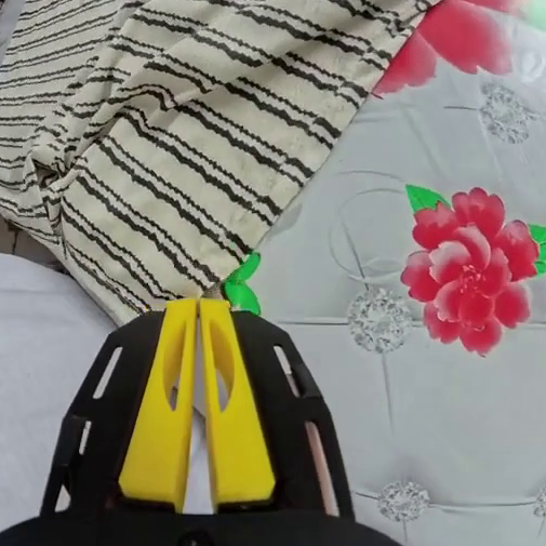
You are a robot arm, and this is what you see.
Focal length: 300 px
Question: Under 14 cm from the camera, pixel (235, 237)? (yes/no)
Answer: No.

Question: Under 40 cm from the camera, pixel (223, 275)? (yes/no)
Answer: Yes.

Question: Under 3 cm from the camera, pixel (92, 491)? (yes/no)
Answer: No.

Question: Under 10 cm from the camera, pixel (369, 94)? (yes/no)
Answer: No.

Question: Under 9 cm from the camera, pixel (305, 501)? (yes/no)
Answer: Yes.

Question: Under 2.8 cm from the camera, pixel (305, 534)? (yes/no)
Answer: No.

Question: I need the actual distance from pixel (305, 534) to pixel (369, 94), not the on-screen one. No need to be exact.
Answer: About 22 cm.

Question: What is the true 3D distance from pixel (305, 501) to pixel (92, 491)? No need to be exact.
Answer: About 5 cm.

